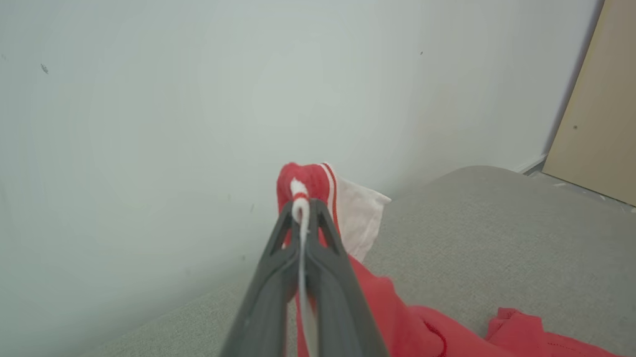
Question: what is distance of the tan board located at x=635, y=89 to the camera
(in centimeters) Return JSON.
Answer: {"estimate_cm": 98.1}

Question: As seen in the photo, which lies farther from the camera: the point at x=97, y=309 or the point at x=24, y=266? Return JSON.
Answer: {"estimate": "point at x=97, y=309"}

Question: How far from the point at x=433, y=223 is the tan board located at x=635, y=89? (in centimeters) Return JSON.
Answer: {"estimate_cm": 102.1}

